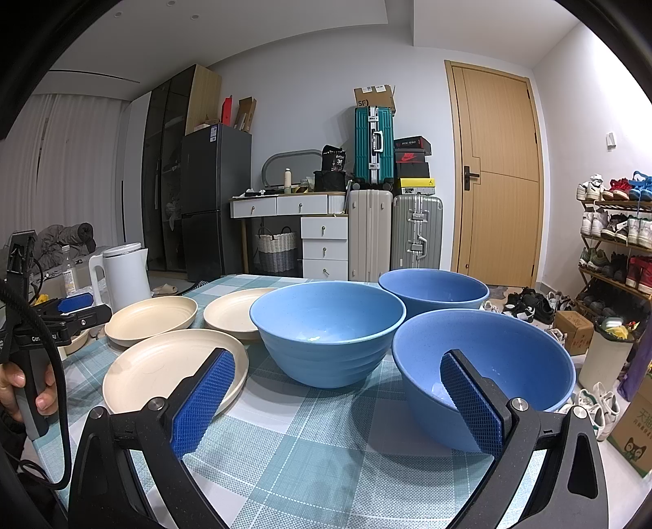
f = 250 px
> camera to pixel (296, 248) distance pls
Reply in plain English.
2.27 m or so.
> Work out how far pixel (316, 450) is from the camera's viewpoint. Reply in plain English.
Roughly 0.20 m.
> How far does the camera sit from pixel (435, 285)? Reply in plain English.
It's roughly 0.46 m from the lens.
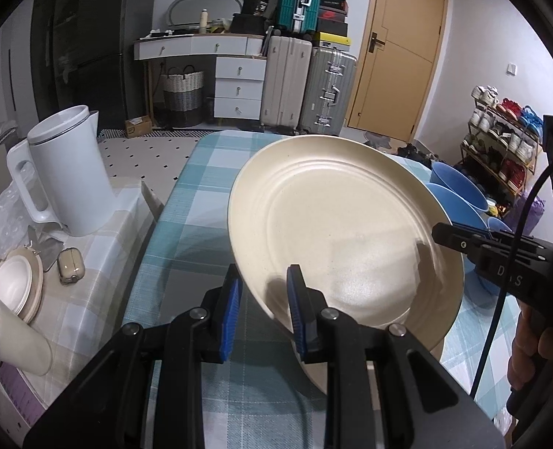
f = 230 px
> camera to pixel (76, 179) distance pls
Reply in plain English.
0.31 m or so.
> Work out how far pixel (214, 298) is from the camera's viewpoint. Reply in plain English.
Roughly 0.09 m.
> How far does the camera sit from pixel (90, 227)? Reply in plain English.
It's roughly 0.38 m from the lens.
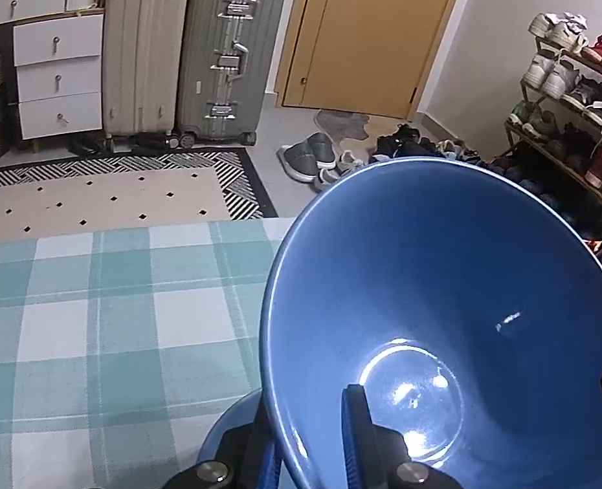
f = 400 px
> camera to pixel (581, 39) distance pls
Reply in plain English.
1.55 m or so.
> Work out how far pixel (281, 448) is from the camera's viewpoint. Reply in plain English.
Roughly 0.09 m.
> How far does the camera sit from pixel (129, 73)? Reply in plain English.
It's roughly 1.66 m from the lens.
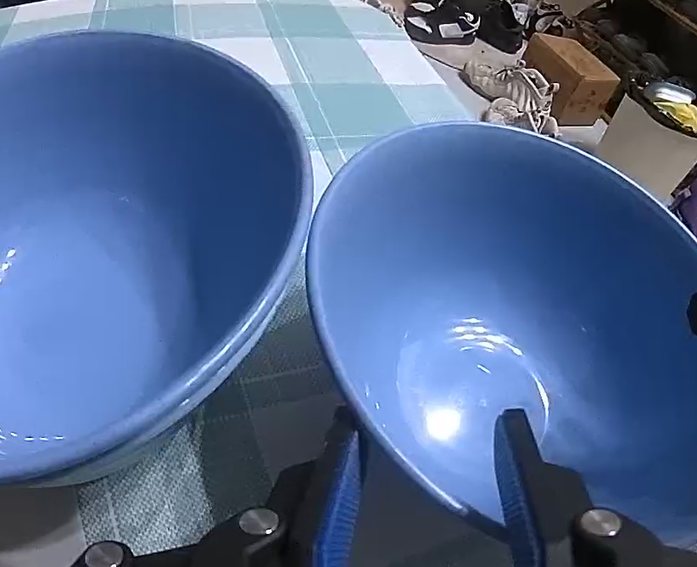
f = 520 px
> camera to pixel (181, 446) distance pls
Reply in plain English.
0.18 m or so.
> Work out how far pixel (404, 344) is from the camera's viewpoint. Reply in plain English.
Roughly 0.20 m.
> How far does the camera sit from pixel (46, 8)? Reply in plain English.
It's roughly 0.36 m from the lens.
